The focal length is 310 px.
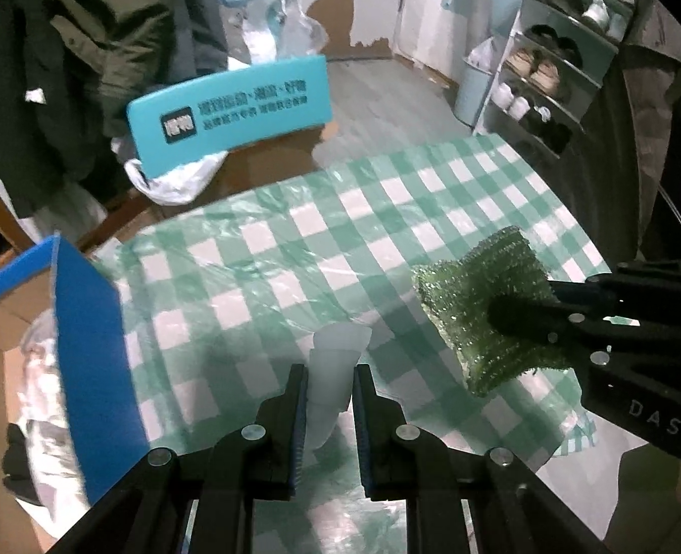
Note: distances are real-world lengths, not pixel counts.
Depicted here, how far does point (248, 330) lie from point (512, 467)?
0.24m

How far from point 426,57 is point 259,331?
1813mm

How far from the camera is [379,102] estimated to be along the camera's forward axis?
47.12 inches

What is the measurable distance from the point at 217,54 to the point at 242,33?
67 millimetres

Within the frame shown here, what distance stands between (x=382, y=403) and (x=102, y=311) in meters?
0.25

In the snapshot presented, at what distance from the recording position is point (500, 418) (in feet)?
0.79

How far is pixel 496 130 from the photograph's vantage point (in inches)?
43.22

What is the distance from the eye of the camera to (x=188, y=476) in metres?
0.06

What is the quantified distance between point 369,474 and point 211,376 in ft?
0.68

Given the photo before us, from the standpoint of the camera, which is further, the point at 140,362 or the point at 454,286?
the point at 140,362

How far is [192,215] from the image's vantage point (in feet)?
1.00

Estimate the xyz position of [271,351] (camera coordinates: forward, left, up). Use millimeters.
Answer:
(261, 61, -65)

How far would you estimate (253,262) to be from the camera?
0.991 feet

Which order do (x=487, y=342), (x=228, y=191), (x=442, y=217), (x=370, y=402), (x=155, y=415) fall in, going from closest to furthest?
(x=370, y=402) → (x=487, y=342) → (x=155, y=415) → (x=442, y=217) → (x=228, y=191)

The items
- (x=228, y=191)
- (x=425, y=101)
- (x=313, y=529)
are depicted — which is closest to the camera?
(x=313, y=529)

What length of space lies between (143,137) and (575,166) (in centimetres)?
101.3

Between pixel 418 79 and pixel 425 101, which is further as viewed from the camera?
pixel 418 79

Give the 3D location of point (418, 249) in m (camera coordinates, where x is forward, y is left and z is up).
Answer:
(0.342, -0.087, 0.031)

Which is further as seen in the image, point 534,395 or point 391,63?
point 391,63

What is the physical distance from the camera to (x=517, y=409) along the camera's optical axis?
0.24 metres

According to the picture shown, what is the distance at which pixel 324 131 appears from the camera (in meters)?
0.60

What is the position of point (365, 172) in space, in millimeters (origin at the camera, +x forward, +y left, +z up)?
(367, -31, 129)

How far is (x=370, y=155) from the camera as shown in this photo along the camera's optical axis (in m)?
0.98
